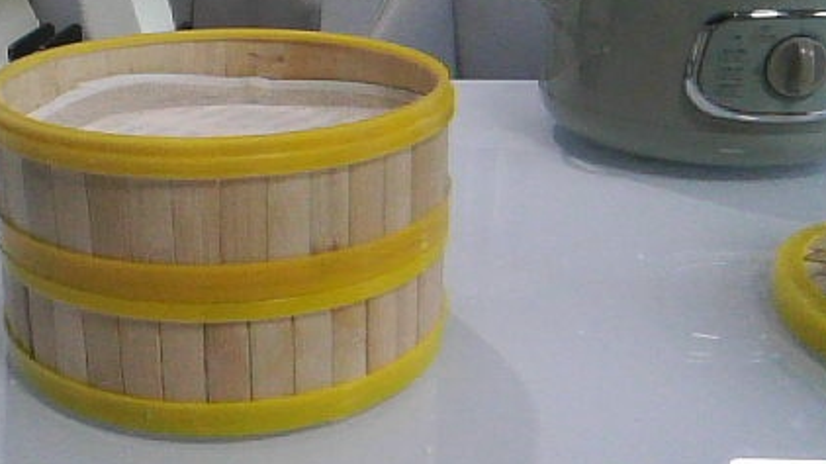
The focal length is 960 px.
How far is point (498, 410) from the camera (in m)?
0.424
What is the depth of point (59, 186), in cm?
37.8
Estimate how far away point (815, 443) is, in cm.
39.9
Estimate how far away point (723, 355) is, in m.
0.468
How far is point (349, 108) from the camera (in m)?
0.531
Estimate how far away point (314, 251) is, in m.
0.381
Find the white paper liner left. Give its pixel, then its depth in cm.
(157, 102), 54.1 cm
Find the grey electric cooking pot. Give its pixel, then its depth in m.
(646, 69), 0.665 m
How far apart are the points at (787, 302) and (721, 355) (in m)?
0.045
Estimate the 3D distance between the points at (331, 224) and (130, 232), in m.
0.079
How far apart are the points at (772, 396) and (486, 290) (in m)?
0.154
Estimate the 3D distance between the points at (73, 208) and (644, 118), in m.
0.453
